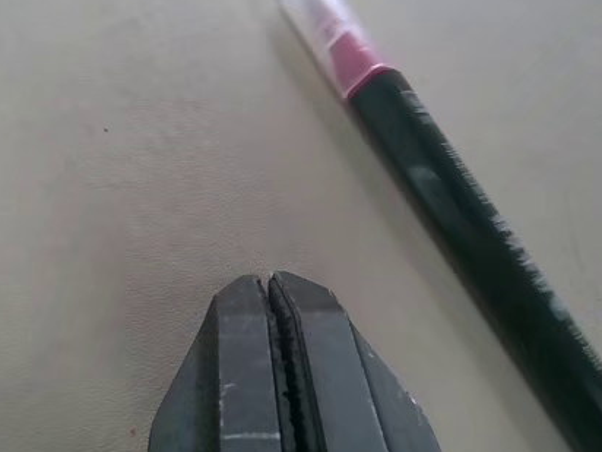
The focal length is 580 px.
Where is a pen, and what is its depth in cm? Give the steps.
Position in the image: (482, 255)
Edge pixels: (471, 295), (530, 257)
Apparent size = √((530 − 471)² + (295 − 257)²) = 70 px
True size ≈ 1.2 cm
Depth = focal length × true size ÷ apparent size = 580 × 1.2 ÷ 70 = 9.9 cm
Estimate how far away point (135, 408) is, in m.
0.096
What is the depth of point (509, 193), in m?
0.111
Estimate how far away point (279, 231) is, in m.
0.108
